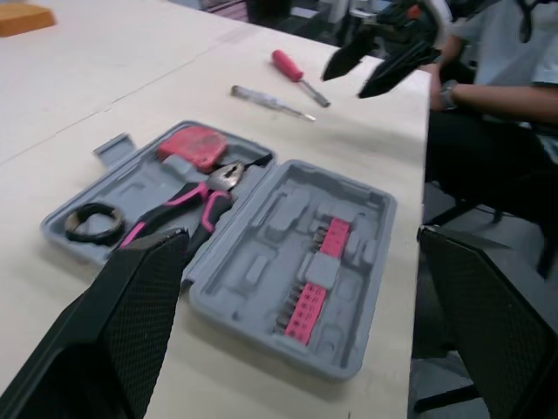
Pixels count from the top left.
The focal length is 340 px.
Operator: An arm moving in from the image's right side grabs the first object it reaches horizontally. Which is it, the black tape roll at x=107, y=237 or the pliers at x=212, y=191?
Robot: The pliers.
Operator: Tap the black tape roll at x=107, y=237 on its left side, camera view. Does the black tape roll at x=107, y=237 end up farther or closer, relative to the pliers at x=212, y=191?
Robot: Closer.
